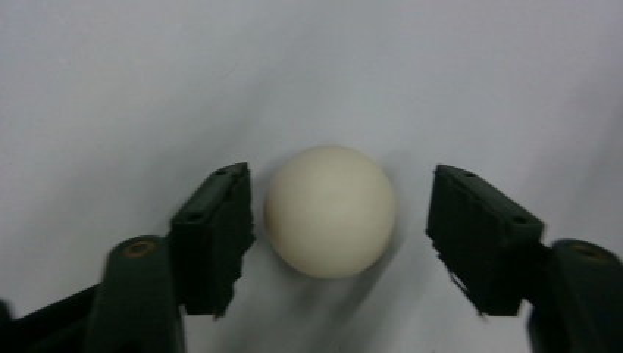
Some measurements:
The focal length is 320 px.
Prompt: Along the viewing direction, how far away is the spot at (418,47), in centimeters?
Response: 13.9cm or so.

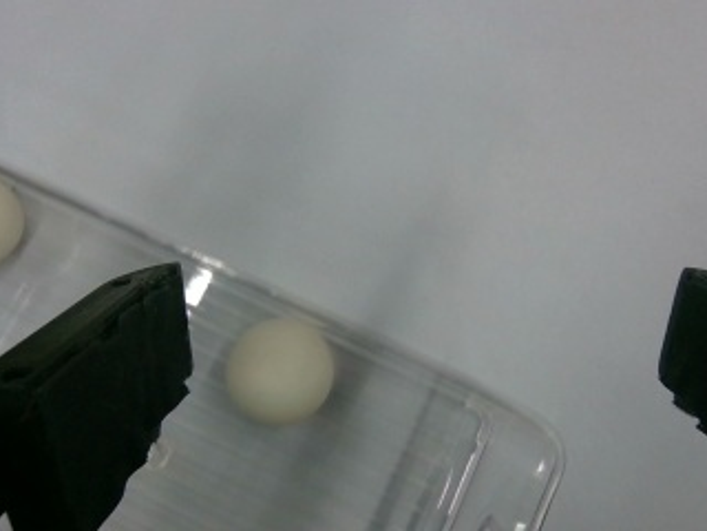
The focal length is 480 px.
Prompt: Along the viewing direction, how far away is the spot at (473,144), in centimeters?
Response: 22.5cm or so.

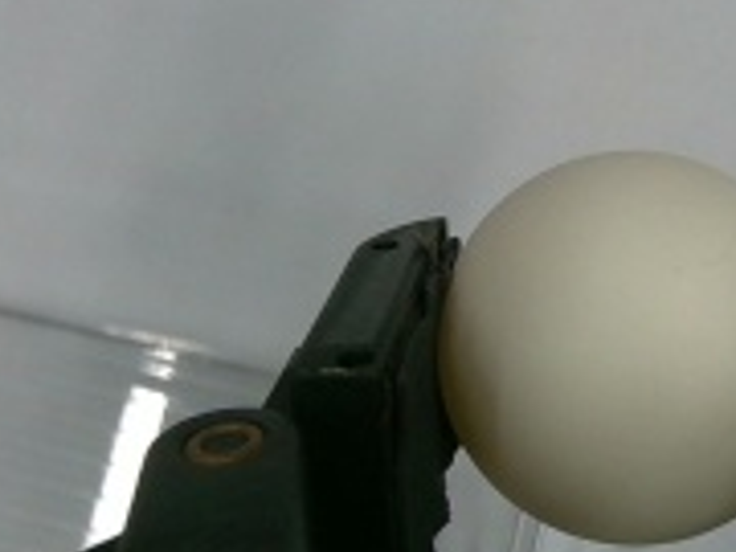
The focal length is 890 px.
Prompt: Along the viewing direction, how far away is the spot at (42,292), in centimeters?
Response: 29.7cm or so.

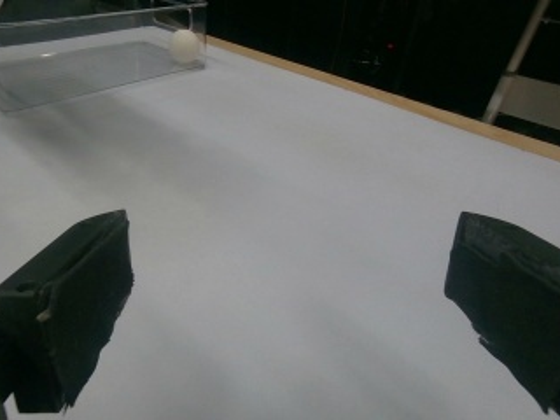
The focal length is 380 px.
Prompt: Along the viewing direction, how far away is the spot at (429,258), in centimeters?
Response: 24.2cm or so.

